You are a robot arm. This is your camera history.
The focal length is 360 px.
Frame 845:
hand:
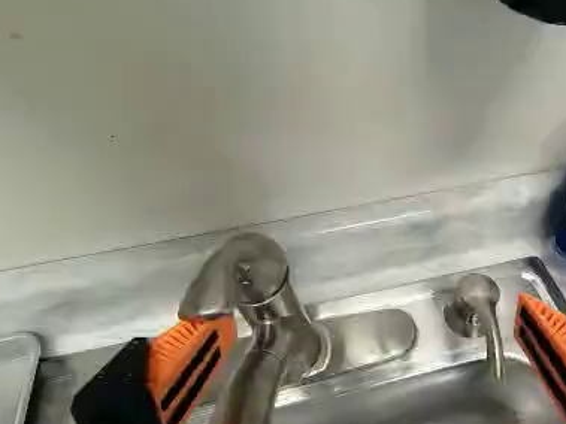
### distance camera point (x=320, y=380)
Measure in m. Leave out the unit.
0.355

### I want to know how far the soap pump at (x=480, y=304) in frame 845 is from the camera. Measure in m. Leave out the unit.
0.309

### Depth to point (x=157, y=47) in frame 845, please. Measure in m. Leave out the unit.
0.250

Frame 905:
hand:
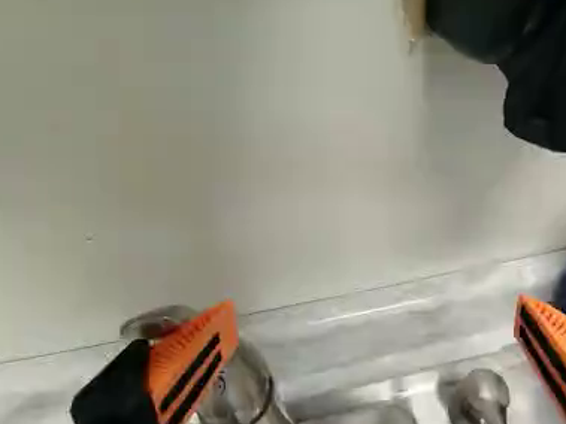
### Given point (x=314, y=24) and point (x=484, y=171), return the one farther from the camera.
point (x=484, y=171)

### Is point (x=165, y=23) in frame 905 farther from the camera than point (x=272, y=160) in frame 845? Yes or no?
No.

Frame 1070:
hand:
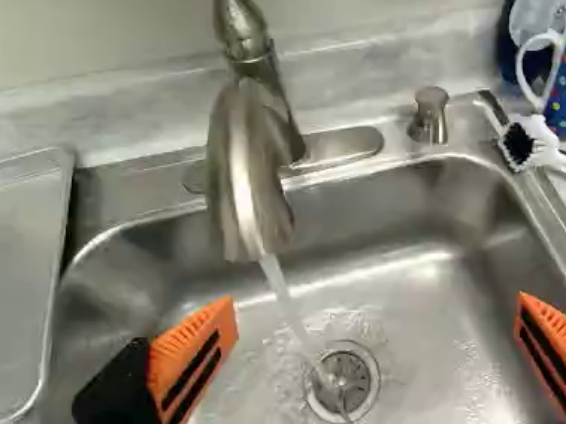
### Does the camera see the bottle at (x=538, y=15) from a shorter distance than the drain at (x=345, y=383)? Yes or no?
Yes.

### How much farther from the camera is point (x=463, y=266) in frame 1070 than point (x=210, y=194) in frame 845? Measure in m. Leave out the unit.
0.172

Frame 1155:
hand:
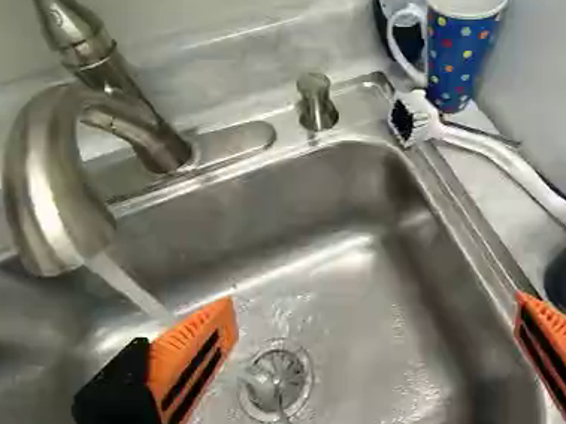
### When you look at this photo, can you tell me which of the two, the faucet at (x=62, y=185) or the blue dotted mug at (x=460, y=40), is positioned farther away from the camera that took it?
blue dotted mug

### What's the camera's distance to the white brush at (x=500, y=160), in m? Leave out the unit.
0.375

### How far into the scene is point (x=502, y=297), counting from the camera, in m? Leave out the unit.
0.316

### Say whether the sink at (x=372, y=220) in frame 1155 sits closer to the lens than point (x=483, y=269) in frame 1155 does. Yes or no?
No.

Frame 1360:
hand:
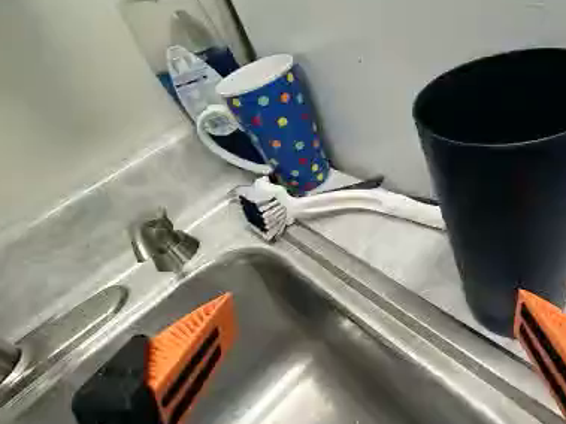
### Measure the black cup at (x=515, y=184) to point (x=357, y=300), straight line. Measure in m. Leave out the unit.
0.195

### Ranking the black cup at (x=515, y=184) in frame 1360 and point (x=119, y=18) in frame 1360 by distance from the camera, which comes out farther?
point (x=119, y=18) in frame 1360

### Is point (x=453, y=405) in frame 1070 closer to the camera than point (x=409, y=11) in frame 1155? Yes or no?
No.

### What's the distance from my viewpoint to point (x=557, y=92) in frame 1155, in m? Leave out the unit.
0.311

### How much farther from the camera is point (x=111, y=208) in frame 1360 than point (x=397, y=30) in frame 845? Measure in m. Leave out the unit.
0.255

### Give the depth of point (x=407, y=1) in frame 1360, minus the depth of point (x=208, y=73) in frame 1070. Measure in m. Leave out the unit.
-0.239

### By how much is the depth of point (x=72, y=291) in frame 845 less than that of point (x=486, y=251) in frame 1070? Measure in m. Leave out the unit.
0.069

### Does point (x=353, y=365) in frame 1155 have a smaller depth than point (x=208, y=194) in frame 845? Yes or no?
No.

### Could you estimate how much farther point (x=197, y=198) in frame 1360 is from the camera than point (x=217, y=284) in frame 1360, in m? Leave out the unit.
0.099

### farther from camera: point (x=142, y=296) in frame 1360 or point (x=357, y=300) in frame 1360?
point (x=142, y=296) in frame 1360

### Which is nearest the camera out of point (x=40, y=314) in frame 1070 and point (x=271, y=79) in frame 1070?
point (x=271, y=79) in frame 1070

